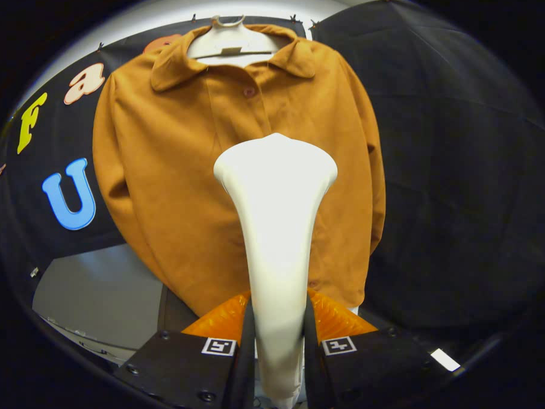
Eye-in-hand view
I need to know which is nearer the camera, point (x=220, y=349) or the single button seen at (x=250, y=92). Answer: point (x=220, y=349)
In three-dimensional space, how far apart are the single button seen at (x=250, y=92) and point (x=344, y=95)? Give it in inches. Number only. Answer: 6.0
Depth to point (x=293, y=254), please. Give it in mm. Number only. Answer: 110
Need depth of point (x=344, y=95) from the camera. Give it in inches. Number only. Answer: 10.1
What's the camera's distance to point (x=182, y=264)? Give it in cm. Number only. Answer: 23.2
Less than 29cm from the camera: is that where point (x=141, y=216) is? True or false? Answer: True.
